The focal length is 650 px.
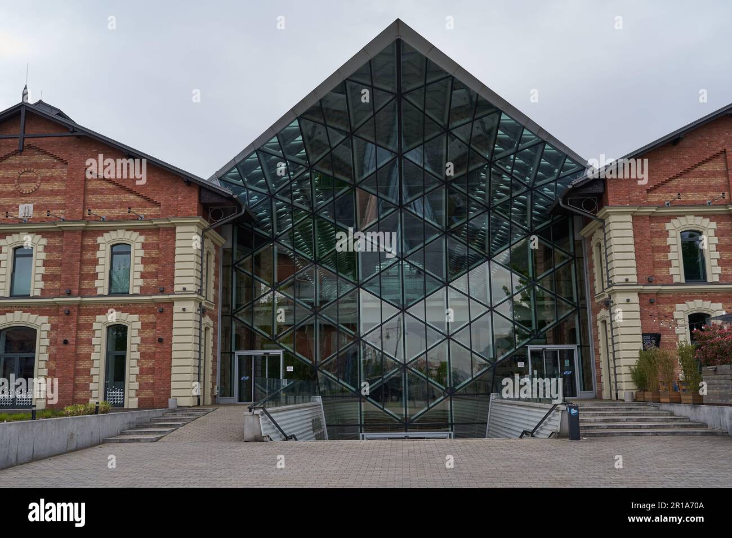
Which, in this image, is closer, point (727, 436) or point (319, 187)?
point (727, 436)

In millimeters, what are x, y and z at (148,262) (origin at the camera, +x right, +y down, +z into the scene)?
(-7264, -217, 21625)

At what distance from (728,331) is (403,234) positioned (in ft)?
40.8

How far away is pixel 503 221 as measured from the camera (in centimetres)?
2502

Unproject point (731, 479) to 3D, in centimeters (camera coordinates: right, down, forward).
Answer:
(512, 295, 905)

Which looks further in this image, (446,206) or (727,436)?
(446,206)

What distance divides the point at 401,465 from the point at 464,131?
46.9 ft

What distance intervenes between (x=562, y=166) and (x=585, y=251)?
3649 millimetres

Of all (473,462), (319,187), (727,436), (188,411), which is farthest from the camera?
(319,187)

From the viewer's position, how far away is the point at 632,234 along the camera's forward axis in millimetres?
21062

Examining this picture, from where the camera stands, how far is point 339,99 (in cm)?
2105

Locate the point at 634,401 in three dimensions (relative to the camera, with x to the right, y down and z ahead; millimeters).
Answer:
(8205, 4046, 19719)

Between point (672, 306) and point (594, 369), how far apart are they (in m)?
4.43

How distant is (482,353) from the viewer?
2436 cm

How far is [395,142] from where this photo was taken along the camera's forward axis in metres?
23.5

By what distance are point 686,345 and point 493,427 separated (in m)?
7.32

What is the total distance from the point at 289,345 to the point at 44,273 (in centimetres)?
898

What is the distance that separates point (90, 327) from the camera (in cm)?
2130

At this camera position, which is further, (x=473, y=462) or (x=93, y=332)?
(x=93, y=332)

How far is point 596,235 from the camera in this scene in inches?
911

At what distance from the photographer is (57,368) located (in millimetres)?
20953

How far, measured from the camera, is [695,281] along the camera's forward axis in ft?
69.1

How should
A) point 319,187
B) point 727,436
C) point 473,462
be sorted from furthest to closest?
point 319,187, point 727,436, point 473,462
